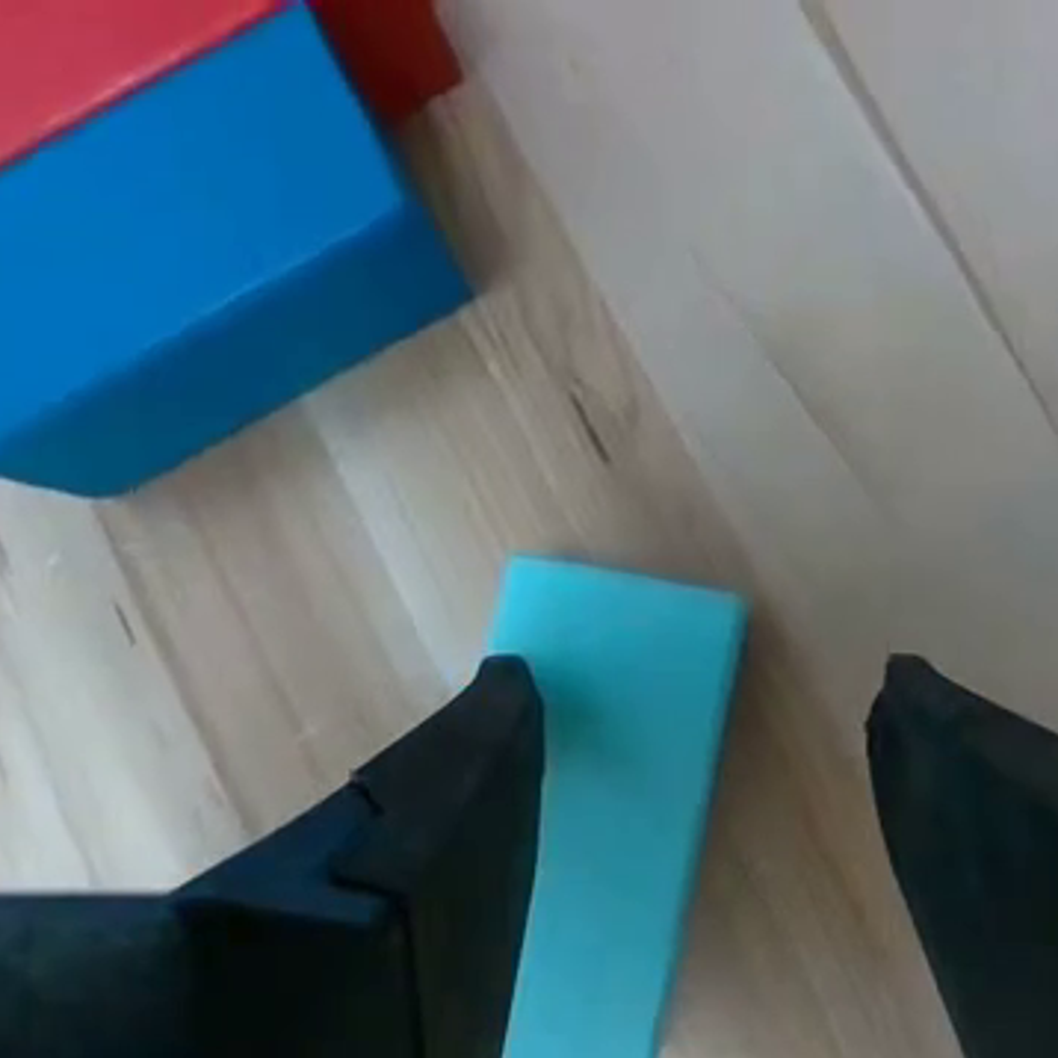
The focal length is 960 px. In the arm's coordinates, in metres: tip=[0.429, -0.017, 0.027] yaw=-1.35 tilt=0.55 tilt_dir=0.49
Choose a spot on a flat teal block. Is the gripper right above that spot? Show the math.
Flat teal block: pixel (613, 772)
Spot straight below the gripper: (703, 708)
Gap right in the image ≈ -0.011 m
Gap up in the image ≈ -0.007 m
Image right, in the arm's axes = (cos(yaw), sin(yaw)) = (cos(-1.35), sin(-1.35)) = (0.219, -0.976)
Image up, in the arm's axes = (-sin(yaw), cos(yaw)) = (0.976, 0.219)
Move = gap right · image right + gap up · image up = -0.011 · (0.219, -0.976) + (-0.007) · (0.976, 0.219) = (-0.009, 0.009) m
New position = tip + move = (0.429, -0.017) + (-0.009, 0.009) = (0.420, -0.008) m
Distance to move = √((-0.009)² + 0.009²) = 0.013 m
Lined up (within 0.02 m)? 0.013 < 0.02, so yes
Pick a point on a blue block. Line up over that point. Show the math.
Blue block: pixel (166, 249)
Spot straight below the gripper: (703, 708)
Gap right in the image ≈ -0.056 m
Gap up in the image ≈ 0.051 m
Image right, in the arm's axes = (cos(yaw), sin(yaw)) = (cos(-1.35), sin(-1.35)) = (0.219, -0.976)
Image up, in the arm's axes = (-sin(yaw), cos(yaw)) = (0.976, 0.219)
Move = gap right · image right + gap up · image up = -0.056 · (0.219, -0.976) + 0.051 · (0.976, 0.219) = (0.038, 0.066) m
New position = tip + move = (0.429, -0.017) + (0.038, 0.066) = (0.467, 0.049) m
Distance to move = √(0.038² + 0.066²) = 0.076 m
Lined up before moving (within 0.02 m)? 0.076 ≥ 0.02, so no
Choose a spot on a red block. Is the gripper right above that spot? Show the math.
Red block: pixel (78, 63)
Spot straight below the gripper: (703, 708)
Gap right in the image ≈ -0.068 m
Gap up in the image ≈ 0.073 m
Image right, in the arm's axes = (cos(yaw), sin(yaw)) = (cos(-1.35), sin(-1.35)) = (0.219, -0.976)
Image up, in the arm's axes = (-sin(yaw), cos(yaw)) = (0.976, 0.219)
Move = gap right · image right + gap up · image up = -0.068 · (0.219, -0.976) + 0.073 · (0.976, 0.219) = (0.056, 0.082) m
New position = tip + move = (0.429, -0.017) + (0.056, 0.082) = (0.485, 0.065) m
Distance to move = √(0.056² + 0.082²) = 0.099 m
Lined up (within 0.02 m)? 0.099 ≥ 0.02, so no
